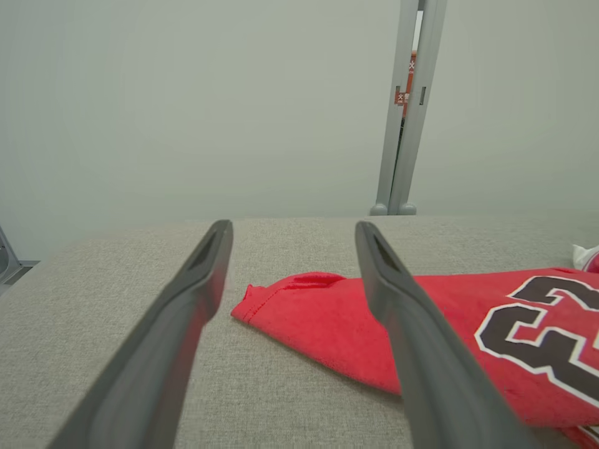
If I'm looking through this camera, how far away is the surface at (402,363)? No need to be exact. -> approx. 7 cm
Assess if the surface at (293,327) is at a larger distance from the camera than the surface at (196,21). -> no
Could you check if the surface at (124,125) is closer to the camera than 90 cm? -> yes
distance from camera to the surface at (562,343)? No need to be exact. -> approx. 16 cm
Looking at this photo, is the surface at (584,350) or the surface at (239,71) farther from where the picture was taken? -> the surface at (239,71)
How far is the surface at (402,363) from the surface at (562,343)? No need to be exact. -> approx. 14 cm
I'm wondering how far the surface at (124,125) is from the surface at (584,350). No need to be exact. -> approx. 74 cm
